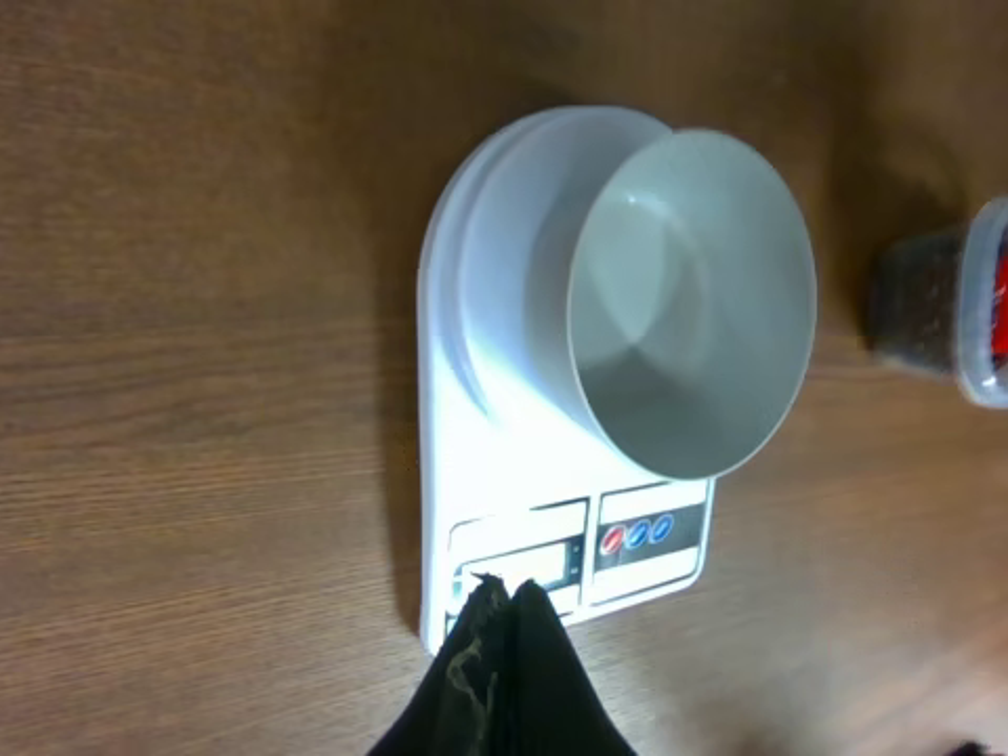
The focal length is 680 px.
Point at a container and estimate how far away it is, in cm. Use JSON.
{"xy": [933, 284], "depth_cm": 39.1}
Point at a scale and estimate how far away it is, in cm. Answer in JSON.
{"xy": [547, 513], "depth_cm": 28.7}
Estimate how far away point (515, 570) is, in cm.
28.4
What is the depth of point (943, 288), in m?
0.385
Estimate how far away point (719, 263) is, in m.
0.283
